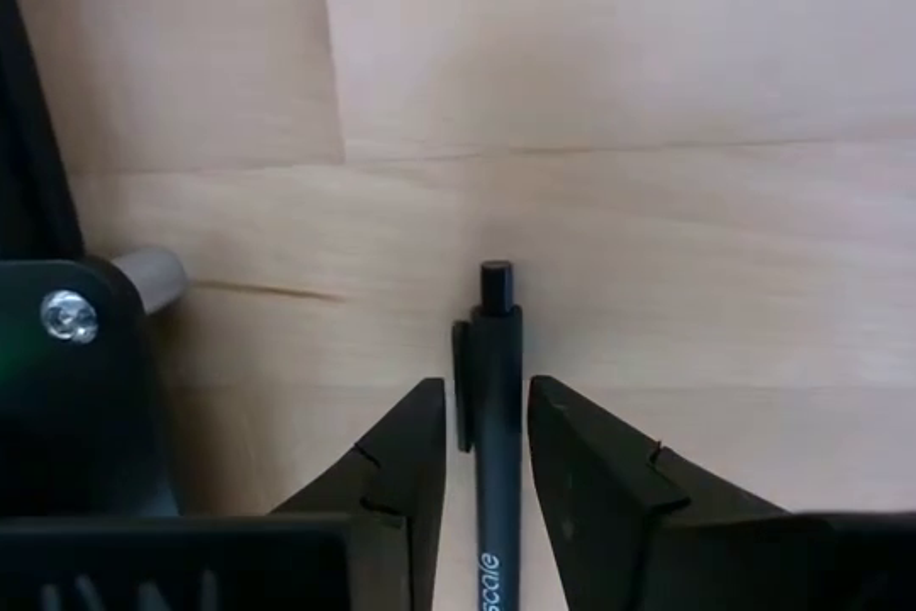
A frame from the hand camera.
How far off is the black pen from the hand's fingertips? Distance is 0.014 metres.
